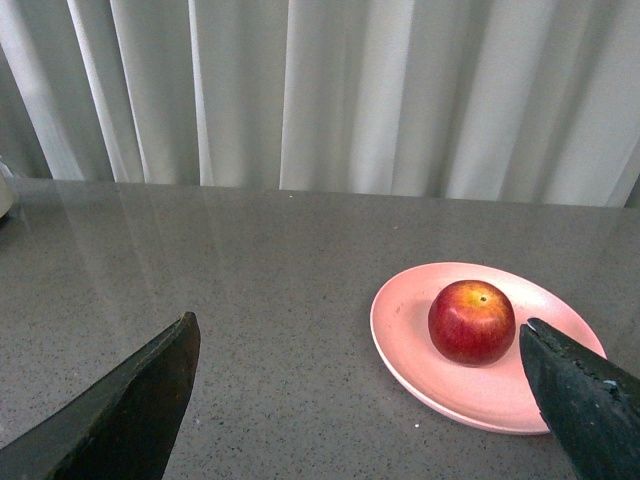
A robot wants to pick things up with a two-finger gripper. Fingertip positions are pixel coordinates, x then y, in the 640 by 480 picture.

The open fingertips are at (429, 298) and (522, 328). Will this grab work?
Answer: Yes

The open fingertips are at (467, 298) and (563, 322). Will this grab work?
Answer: No

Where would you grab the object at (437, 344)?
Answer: [[425, 307], [521, 336]]

